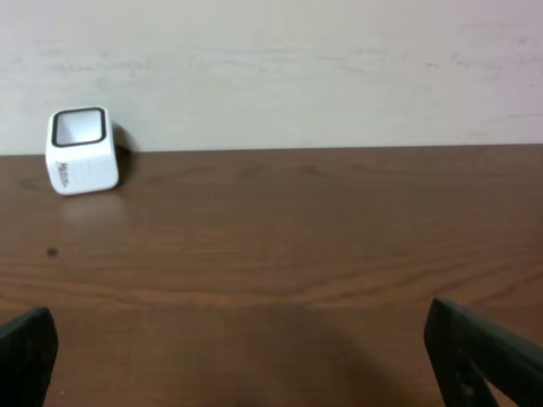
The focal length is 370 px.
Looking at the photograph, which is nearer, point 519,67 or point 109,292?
point 109,292

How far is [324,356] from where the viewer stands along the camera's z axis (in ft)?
0.923

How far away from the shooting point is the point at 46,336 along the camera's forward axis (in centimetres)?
8.4

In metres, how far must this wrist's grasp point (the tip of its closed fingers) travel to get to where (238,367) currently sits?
0.196

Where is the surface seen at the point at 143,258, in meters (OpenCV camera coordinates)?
(-0.134, 0.057, 0.372)

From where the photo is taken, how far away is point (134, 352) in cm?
27.6

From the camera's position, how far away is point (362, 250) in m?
0.394

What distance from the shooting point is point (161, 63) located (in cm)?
53.9

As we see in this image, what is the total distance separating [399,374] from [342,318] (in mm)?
60

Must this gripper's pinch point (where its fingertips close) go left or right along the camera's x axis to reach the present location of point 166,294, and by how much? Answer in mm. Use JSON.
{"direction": "left", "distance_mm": 86}

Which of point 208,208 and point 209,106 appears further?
point 209,106

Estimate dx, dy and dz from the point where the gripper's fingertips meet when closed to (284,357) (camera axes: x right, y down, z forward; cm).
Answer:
(1.9, 8.2, 18.4)

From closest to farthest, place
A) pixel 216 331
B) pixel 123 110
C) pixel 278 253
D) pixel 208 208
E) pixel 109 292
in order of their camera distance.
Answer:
pixel 216 331 < pixel 109 292 < pixel 278 253 < pixel 208 208 < pixel 123 110

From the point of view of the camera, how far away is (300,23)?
1.732 ft

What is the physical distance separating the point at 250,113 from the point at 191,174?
14.2 centimetres

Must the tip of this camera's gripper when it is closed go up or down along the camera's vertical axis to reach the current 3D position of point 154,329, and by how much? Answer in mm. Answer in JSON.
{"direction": "down", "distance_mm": 70}

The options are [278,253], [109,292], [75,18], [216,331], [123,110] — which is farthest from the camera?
[123,110]

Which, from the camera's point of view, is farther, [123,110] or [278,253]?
[123,110]

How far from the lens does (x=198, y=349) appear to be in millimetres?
281

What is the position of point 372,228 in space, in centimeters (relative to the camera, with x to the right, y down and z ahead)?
(11.2, 2.9, 42.7)

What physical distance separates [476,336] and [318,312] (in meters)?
0.247

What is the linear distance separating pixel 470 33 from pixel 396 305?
0.441 metres

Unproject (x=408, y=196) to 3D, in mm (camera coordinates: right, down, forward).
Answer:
(175, -10, 492)

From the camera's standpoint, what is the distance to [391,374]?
27.1 centimetres

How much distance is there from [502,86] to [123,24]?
1.900 feet

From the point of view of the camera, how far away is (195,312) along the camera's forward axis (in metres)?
0.312

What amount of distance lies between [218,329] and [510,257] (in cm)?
30.0
